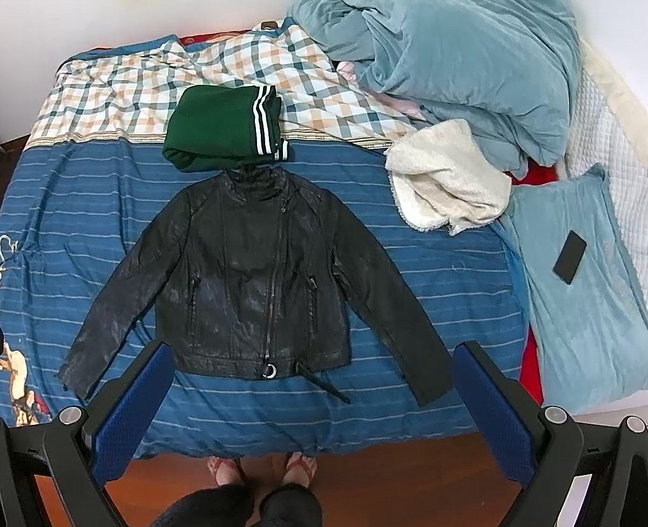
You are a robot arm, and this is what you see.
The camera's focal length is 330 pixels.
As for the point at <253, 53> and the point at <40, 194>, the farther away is the point at <253, 53>.
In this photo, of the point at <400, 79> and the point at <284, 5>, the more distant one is the point at <284, 5>.
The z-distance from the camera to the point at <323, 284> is 705 mm.
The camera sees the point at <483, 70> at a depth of 662 mm.
